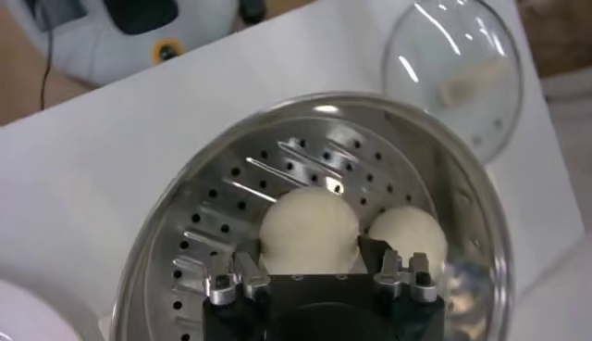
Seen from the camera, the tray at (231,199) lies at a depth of 9.8 in.
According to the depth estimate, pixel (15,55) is 37.2 in from the camera.
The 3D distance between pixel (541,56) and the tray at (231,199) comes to 60.0 in.
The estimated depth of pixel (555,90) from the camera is 43.6 in.
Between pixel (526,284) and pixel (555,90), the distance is 35.8 in.
